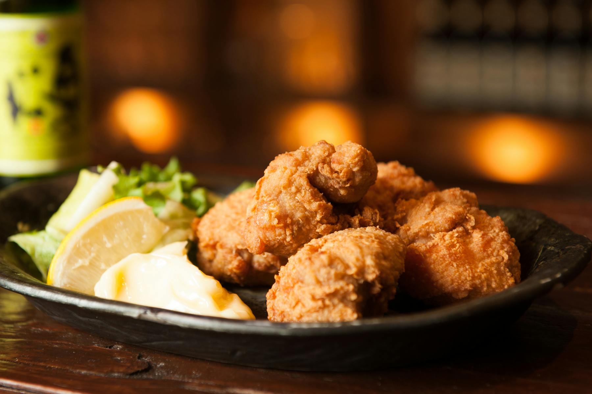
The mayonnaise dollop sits 35.0 cm from the camera.
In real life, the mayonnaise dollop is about 5.7 cm long.
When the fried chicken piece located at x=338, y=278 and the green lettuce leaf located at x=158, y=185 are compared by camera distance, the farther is the green lettuce leaf.
